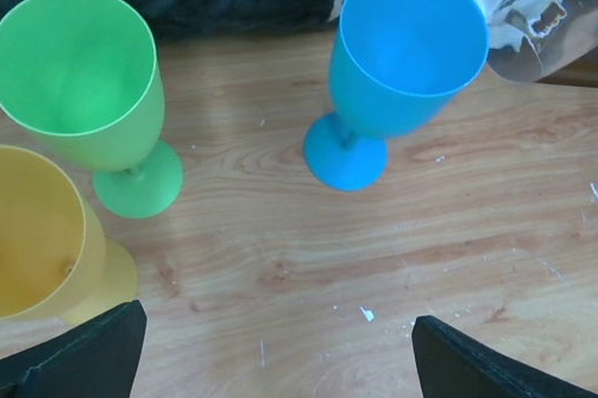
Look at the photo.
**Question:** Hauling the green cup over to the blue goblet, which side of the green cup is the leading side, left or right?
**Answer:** right

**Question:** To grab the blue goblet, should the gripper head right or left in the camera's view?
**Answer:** right

